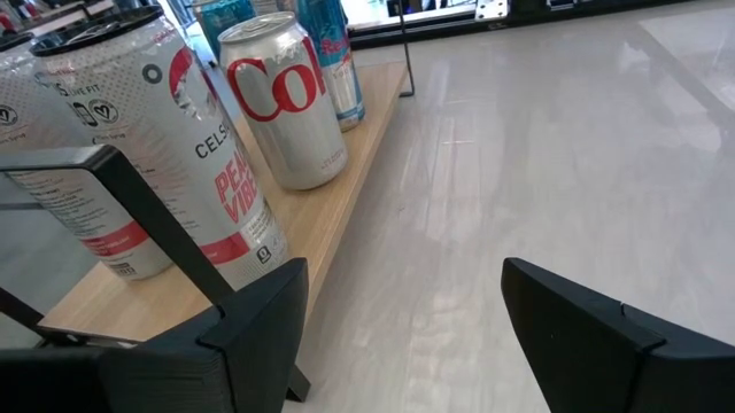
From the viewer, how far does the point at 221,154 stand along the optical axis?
0.192m

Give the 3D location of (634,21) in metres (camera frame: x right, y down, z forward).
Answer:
(0.377, -0.271, 0.525)

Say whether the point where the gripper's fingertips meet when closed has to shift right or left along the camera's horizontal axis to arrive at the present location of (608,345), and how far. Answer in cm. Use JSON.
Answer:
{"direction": "right", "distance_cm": 3.2}

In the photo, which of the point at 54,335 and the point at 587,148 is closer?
the point at 54,335

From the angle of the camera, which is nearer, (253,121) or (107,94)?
(107,94)

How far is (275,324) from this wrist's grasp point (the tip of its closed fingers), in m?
0.044

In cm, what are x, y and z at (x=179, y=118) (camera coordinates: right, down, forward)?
(-8.9, -4.3, 17.1)

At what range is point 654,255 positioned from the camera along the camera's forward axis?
0.253 m

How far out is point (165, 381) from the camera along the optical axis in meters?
0.045

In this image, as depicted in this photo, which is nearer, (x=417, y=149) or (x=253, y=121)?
(x=253, y=121)

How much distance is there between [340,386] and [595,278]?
184mm

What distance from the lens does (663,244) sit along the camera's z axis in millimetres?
258

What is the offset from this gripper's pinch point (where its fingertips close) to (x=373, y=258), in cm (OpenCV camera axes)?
(-0.8, 2.1, 19.7)

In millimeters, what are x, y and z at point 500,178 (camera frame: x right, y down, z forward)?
(120, -30, 346)

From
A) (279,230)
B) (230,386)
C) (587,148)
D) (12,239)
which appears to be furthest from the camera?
(12,239)

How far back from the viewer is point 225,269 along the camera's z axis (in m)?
0.222

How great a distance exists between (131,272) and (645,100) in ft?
1.640

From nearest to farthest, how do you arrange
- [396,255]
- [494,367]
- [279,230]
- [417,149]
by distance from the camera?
1. [494,367]
2. [279,230]
3. [396,255]
4. [417,149]

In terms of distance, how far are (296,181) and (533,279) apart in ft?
0.777

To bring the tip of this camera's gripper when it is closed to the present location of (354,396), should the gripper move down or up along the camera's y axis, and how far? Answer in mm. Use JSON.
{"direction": "down", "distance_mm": 95}

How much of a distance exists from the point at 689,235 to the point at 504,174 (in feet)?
0.468

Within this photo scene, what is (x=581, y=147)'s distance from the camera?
0.352m

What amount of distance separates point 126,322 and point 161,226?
155mm

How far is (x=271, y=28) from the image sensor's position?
24.1 cm

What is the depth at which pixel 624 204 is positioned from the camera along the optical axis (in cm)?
29.1

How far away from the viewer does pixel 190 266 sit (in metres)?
0.149

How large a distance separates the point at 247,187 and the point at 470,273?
16.8 cm
